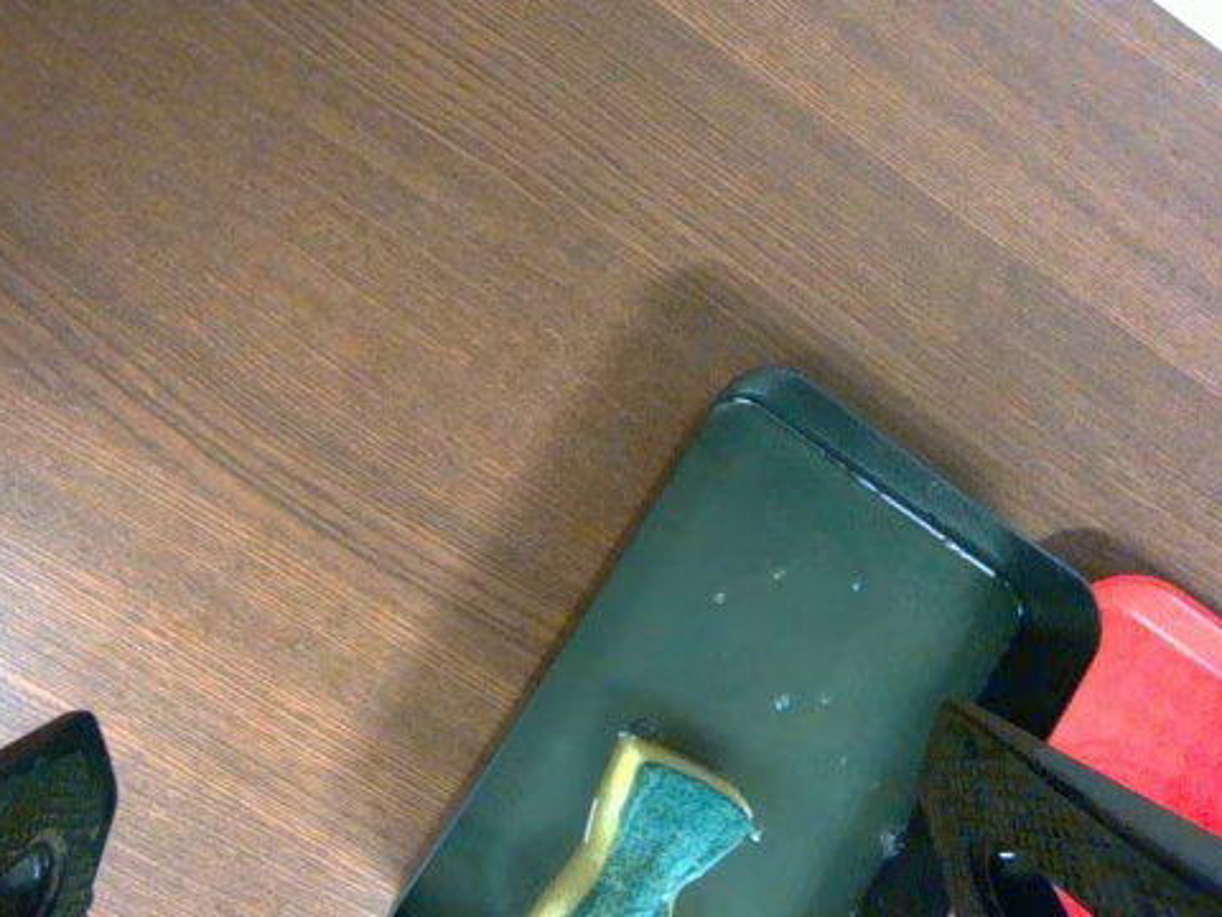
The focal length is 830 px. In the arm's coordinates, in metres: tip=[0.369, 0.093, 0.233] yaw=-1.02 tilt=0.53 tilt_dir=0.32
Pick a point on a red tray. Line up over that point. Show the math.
Red tray: at (1197, 717)
Spot straight below the gripper: (443, 579)
Offset right in the image: about 0.347 m
Offset up in the image: about -0.065 m
Image right, in the arm's axes = (cos(yaw), sin(yaw)) = (cos(-1.02), sin(-1.02)) = (0.523, -0.852)
Image up, in the arm's axes = (-sin(yaw), cos(yaw)) = (0.852, 0.523)
Move = offset right * image right + offset up * image up = 0.347 * (0.523, -0.852) + (-0.065) * (0.852, 0.523) = (0.126, -0.330) m
New position = tip + move = (0.369, 0.093) + (0.126, -0.330) = (0.495, -0.237) m
Distance to move = sqrt(0.126^2 + (-0.330)^2) = 0.353 m
Lined up to begin with (within 0.02 m)? 0.353 >= 0.02, so no
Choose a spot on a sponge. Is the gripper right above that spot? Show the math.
Sponge: at (670, 818)
Spot straight below the gripper: (443, 579)
Offset right in the image: about 0.086 m
Offset up in the image: about -0.089 m
Image right, in the arm's axes = (cos(yaw), sin(yaw)) = (cos(-1.02), sin(-1.02)) = (0.523, -0.852)
Image up, in the arm's axes = (-sin(yaw), cos(yaw)) = (0.852, 0.523)
Move = offset right * image right + offset up * image up = 0.086 * (0.523, -0.852) + (-0.089) * (0.852, 0.523) = (-0.031, -0.120) m
New position = tip + move = (0.369, 0.093) + (-0.031, -0.120) = (0.338, -0.027) m
Distance to move = sqrt((-0.031)^2 + (-0.120)^2) = 0.124 m
Lined up (within 0.02 m)? 0.124 >= 0.02, so no
